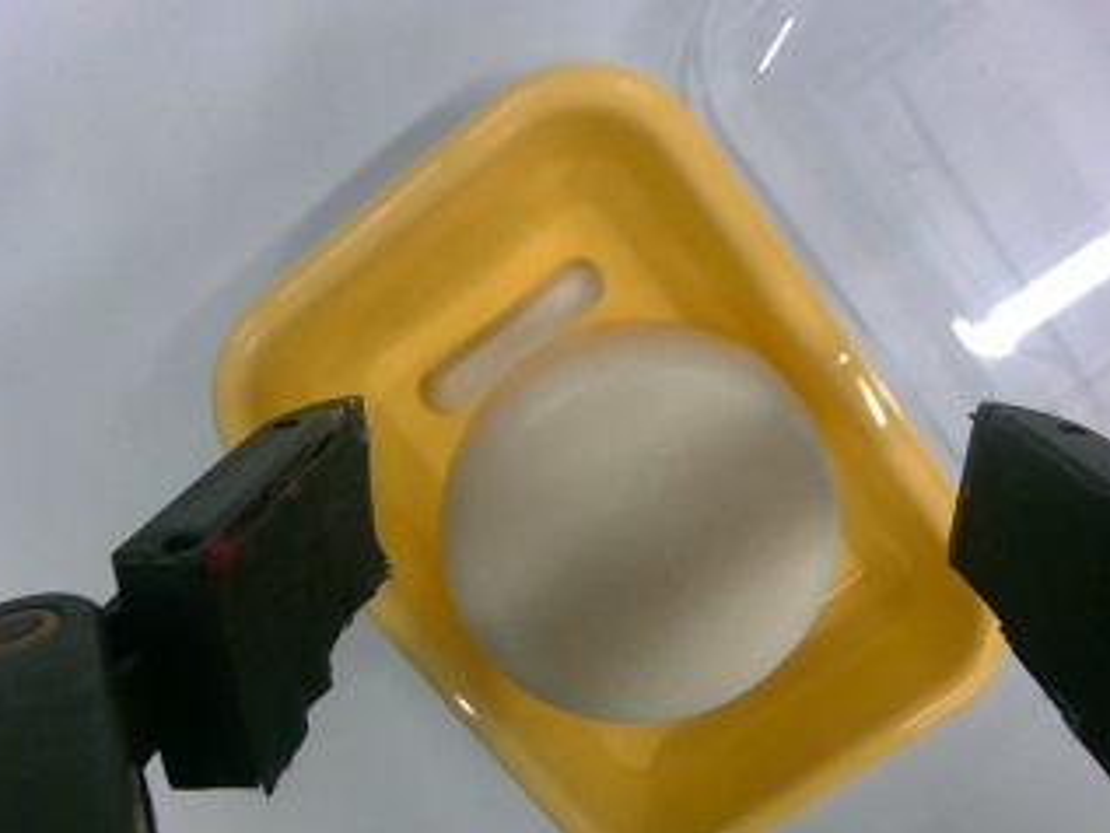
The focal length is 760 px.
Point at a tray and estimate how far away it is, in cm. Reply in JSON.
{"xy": [379, 351], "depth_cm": 14.6}
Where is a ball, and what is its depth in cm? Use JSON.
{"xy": [639, 519], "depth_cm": 12.4}
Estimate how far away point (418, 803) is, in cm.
18.3
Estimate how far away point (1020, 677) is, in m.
0.175
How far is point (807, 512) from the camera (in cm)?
12.4
